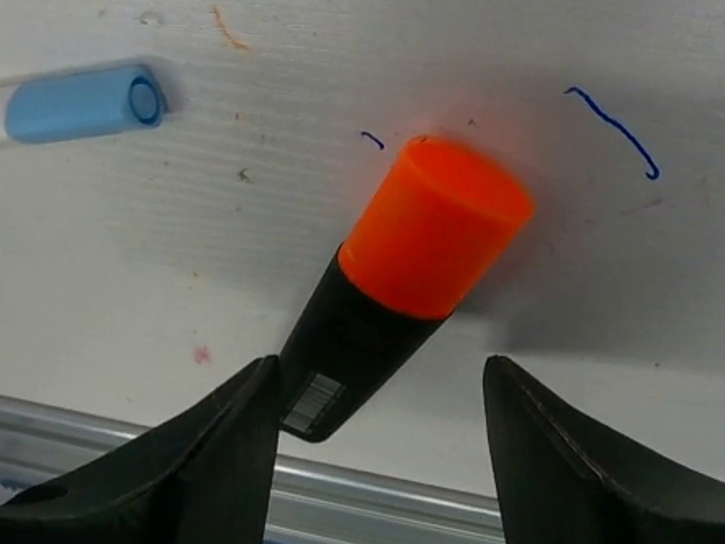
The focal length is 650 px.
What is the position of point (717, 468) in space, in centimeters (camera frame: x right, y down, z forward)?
(9.2, 5.1, 16.4)

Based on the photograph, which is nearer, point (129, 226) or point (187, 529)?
point (187, 529)

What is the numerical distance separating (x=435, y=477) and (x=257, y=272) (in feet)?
0.295

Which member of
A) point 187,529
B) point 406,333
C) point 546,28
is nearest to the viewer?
point 187,529

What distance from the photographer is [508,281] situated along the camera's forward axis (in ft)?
0.459

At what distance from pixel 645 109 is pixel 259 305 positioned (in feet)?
0.336

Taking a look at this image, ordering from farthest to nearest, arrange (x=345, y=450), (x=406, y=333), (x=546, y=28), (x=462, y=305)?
(x=345, y=450)
(x=462, y=305)
(x=406, y=333)
(x=546, y=28)

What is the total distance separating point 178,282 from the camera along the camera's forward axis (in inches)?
6.68

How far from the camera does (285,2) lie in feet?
0.364

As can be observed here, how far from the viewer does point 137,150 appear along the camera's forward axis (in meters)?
0.143

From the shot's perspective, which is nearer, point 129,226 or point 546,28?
point 546,28

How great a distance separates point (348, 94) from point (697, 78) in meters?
0.060

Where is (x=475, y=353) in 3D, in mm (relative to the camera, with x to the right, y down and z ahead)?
(28, 20, 158)

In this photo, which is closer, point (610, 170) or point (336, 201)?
point (610, 170)

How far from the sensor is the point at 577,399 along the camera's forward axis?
16.0 cm

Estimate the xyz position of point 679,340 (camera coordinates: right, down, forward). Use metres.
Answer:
(0.069, 0.015, 0.138)

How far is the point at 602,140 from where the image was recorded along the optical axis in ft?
0.368

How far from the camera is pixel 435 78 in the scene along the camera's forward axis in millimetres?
113

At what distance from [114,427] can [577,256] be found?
17.6 cm

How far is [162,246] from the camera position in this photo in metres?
0.162

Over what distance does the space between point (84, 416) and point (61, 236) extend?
90mm

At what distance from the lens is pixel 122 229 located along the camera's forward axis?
0.162 meters

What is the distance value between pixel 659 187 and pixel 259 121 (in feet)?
0.254
